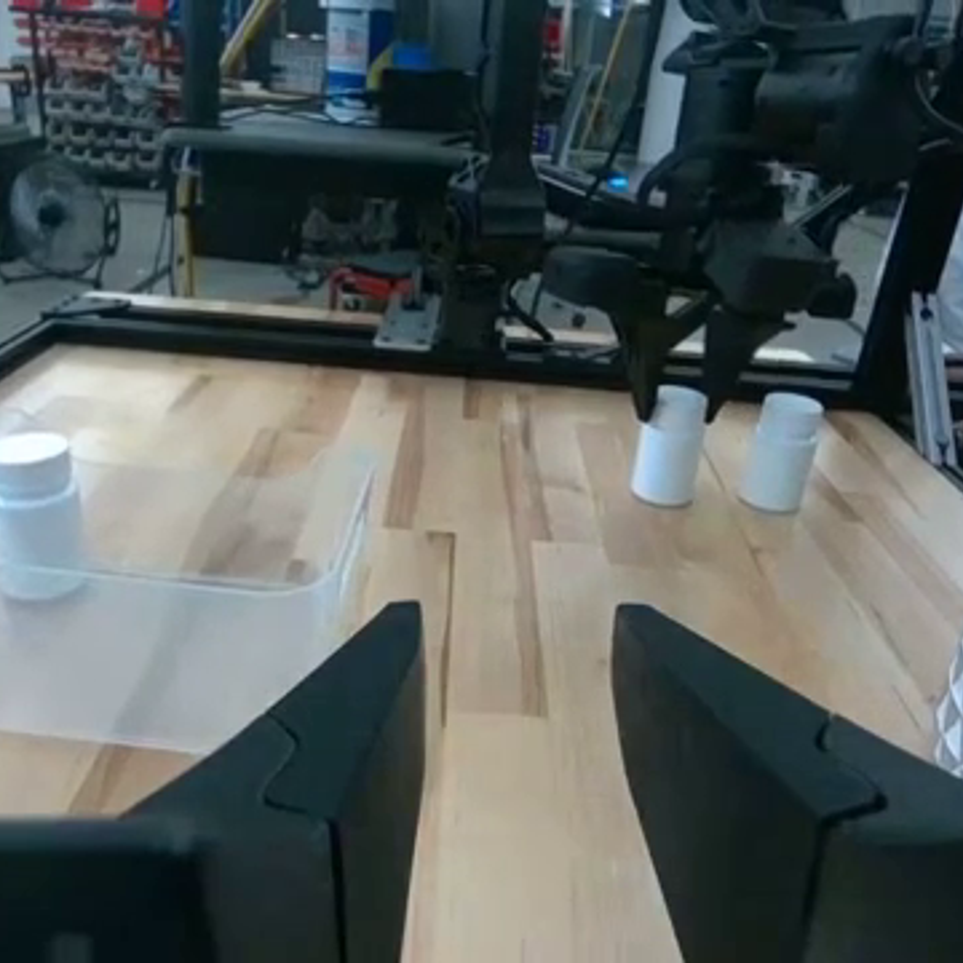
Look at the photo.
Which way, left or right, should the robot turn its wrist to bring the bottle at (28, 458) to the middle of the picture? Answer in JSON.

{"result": "left"}

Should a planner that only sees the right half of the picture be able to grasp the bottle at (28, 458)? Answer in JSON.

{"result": "no"}

